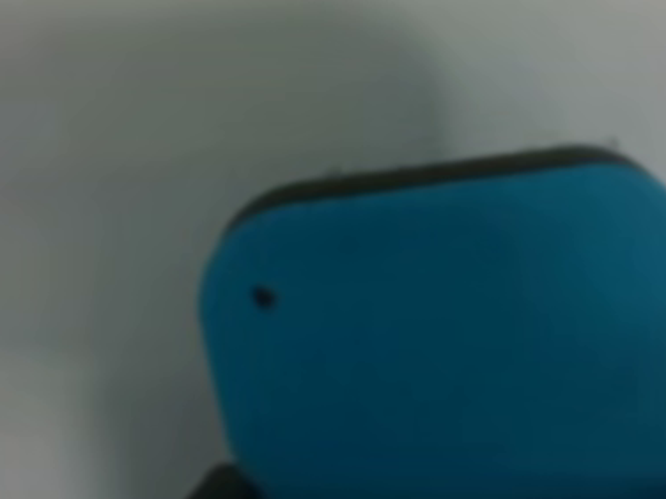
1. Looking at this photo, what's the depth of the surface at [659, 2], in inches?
5.5 inches
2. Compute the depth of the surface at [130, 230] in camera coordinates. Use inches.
5.8 inches
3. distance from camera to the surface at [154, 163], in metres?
0.146 metres
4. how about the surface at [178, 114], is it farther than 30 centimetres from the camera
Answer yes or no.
no
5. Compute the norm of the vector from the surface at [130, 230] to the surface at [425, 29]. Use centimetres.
4.8 centimetres
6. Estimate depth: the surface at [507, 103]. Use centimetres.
14.3 centimetres
